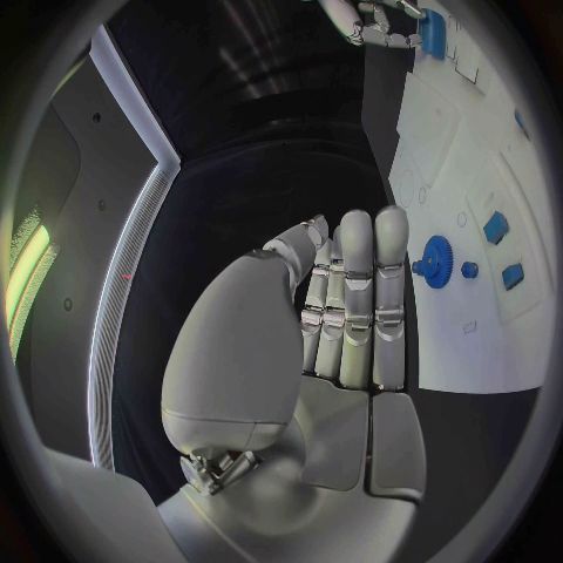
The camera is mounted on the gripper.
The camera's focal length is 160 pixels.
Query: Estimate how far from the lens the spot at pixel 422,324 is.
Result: 20.5 cm.
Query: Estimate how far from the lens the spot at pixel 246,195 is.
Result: 77.8 cm.
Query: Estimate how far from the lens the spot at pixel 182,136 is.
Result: 123.2 cm.
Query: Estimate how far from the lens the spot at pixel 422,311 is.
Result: 20.8 cm.
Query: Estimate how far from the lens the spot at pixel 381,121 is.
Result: 31.1 cm.
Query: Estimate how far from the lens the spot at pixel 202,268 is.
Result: 70.8 cm.
